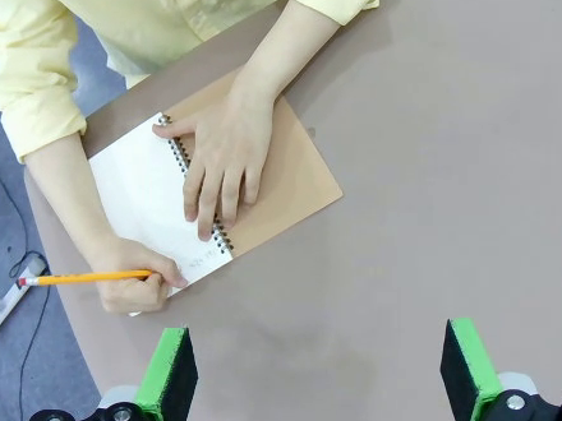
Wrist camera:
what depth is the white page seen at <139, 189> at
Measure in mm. approximately 544 millimeters
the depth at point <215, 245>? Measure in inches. approximately 20.1 inches
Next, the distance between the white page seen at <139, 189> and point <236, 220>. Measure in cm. approximately 13.1 centimeters
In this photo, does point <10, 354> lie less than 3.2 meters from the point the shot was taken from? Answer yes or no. yes
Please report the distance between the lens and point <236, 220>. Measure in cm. approximately 51.2 centimeters
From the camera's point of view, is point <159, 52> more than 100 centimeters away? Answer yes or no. no
